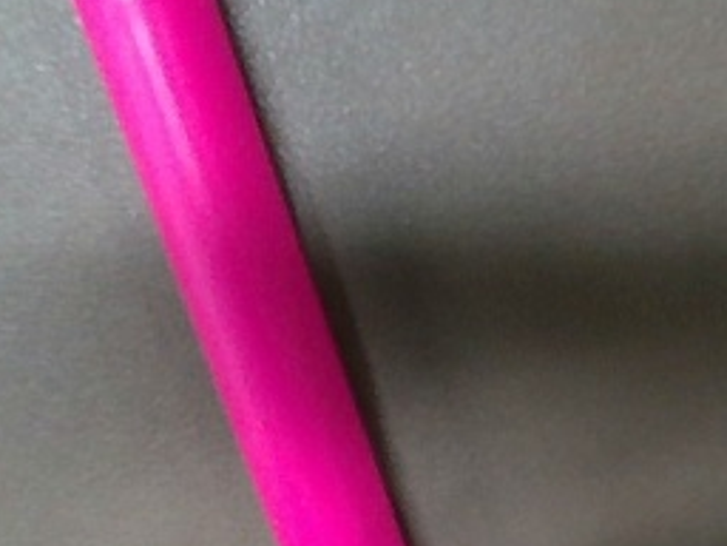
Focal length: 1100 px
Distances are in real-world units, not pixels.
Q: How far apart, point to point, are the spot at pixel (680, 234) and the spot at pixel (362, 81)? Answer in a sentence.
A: Between the spot at pixel (680, 234) and the spot at pixel (362, 81), the distance is 4 centimetres.
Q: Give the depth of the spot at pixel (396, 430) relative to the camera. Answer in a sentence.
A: The picture puts the spot at pixel (396, 430) at a depth of 14 centimetres.
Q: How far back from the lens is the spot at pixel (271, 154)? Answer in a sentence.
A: The spot at pixel (271, 154) lies at roughly 14 centimetres from the camera.
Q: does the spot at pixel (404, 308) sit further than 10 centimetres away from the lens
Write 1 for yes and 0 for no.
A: 1
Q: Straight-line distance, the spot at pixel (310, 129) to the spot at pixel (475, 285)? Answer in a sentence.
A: The straight-line distance between the spot at pixel (310, 129) and the spot at pixel (475, 285) is 3 centimetres.
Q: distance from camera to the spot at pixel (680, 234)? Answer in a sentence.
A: The distance between the lens and the spot at pixel (680, 234) is 14 centimetres.
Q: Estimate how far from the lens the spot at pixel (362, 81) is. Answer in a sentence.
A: From the viewpoint of this photo, the spot at pixel (362, 81) is 13 centimetres away.
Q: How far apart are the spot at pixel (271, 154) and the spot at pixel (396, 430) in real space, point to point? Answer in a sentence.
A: Measured in 3D, the distance from the spot at pixel (271, 154) to the spot at pixel (396, 430) is 4 centimetres.
